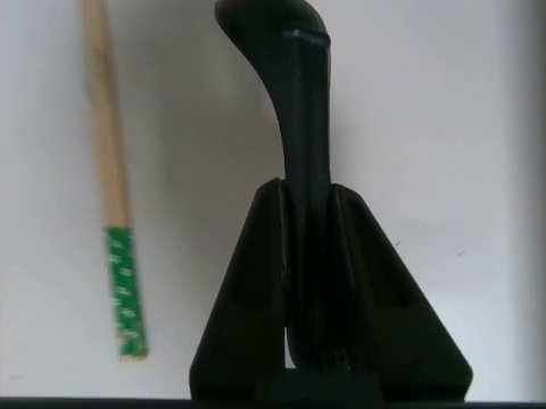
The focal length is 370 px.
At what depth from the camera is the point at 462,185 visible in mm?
218

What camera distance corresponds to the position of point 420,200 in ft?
0.717

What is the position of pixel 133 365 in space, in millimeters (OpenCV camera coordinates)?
(-81, 94, 217)

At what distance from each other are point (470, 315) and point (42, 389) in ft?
0.822

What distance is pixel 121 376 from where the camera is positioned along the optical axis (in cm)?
21.6

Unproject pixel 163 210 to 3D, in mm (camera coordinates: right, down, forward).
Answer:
(-64, 4, 221)

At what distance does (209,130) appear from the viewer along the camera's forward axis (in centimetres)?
22.1

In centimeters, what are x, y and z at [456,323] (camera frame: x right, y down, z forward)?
(10.8, 7.0, 21.5)

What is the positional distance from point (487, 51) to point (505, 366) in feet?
0.605

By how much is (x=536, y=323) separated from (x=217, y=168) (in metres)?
0.205

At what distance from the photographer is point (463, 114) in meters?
0.215

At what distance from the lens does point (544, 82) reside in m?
0.194

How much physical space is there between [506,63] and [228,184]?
0.176 meters

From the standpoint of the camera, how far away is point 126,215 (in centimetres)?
21.9

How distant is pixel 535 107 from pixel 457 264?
98 mm

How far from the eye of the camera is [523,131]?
0.683 feet

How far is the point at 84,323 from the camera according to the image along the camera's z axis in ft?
0.705

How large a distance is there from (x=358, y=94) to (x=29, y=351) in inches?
9.38
